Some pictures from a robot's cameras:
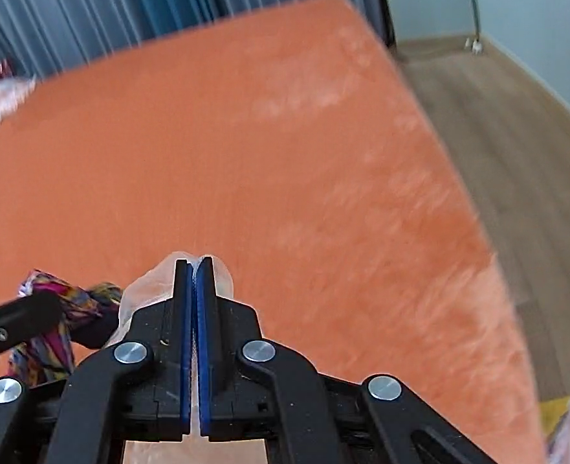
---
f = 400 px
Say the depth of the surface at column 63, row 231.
64.0 cm

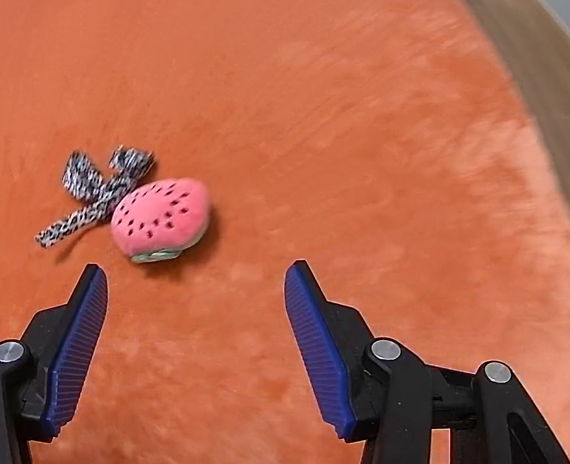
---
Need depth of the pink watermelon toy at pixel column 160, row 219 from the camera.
25.6 cm

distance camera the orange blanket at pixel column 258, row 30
41.0 cm

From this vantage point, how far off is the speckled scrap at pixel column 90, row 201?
30.1 cm

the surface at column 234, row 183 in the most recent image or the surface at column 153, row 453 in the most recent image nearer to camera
the surface at column 153, row 453 in the most recent image

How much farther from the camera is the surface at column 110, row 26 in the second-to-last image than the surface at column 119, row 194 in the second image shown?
146.6 cm

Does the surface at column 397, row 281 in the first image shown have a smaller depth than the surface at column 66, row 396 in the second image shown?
no

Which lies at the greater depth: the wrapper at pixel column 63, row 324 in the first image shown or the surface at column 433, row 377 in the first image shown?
the surface at column 433, row 377 in the first image shown

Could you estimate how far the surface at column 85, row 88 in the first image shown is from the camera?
121.6 cm

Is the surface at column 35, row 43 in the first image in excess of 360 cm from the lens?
no

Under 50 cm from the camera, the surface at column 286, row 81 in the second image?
yes

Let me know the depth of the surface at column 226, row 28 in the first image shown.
126.7 cm

